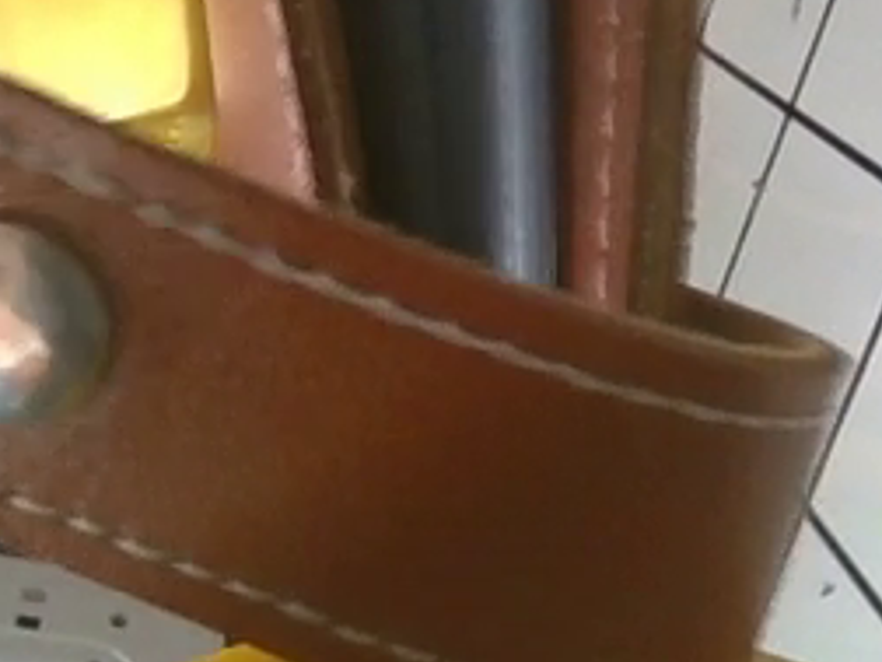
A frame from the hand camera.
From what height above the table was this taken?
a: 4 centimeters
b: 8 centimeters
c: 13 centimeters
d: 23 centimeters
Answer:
d
